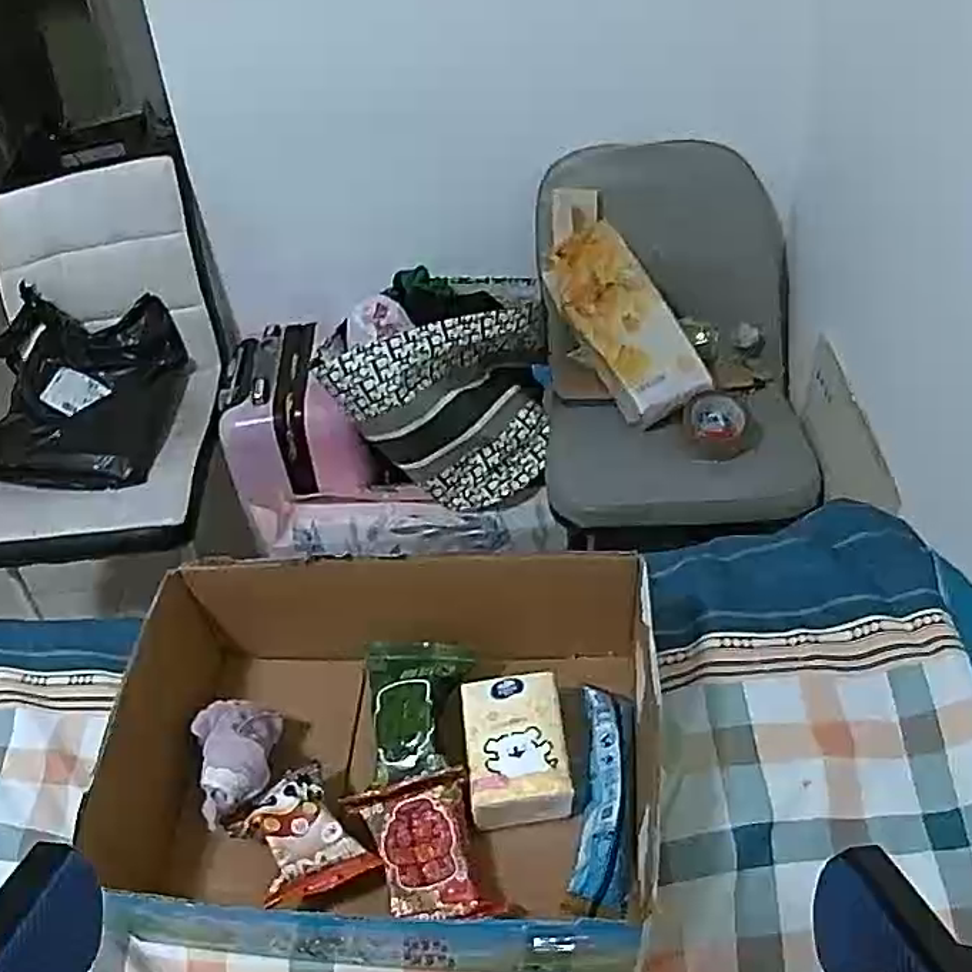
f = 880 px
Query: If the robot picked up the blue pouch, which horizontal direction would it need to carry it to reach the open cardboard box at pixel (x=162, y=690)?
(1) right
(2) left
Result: 2
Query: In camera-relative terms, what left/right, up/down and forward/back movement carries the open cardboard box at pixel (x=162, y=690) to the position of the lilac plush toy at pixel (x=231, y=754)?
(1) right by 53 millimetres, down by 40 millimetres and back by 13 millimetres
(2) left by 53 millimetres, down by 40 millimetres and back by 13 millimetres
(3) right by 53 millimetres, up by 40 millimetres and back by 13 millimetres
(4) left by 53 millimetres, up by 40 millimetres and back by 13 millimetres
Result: 1
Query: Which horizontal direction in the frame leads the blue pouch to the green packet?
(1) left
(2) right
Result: 1
